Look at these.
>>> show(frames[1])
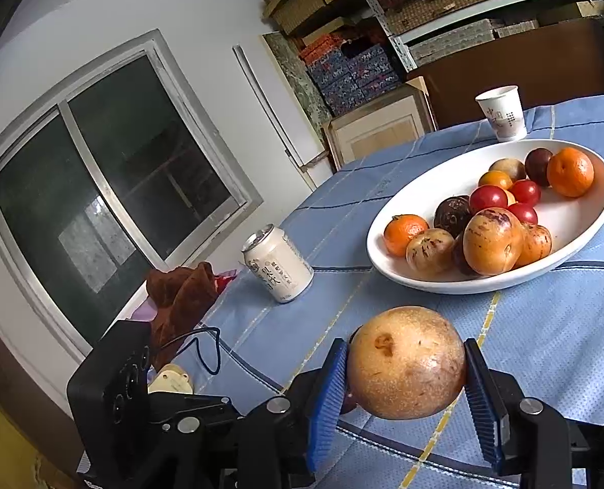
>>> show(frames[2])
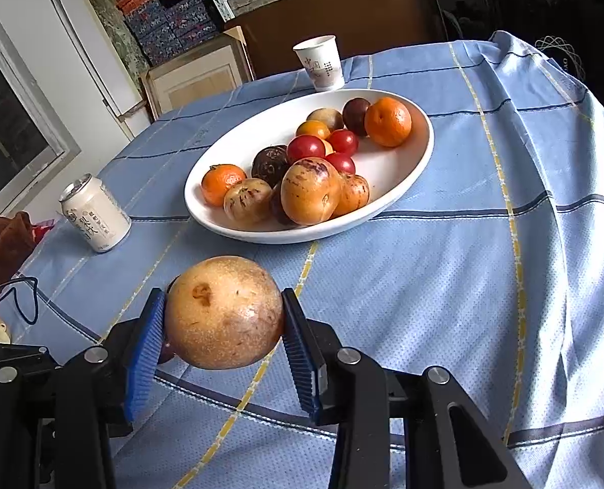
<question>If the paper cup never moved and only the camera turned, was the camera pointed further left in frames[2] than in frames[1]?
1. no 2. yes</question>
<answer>1</answer>
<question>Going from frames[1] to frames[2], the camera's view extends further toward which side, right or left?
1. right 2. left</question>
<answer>1</answer>
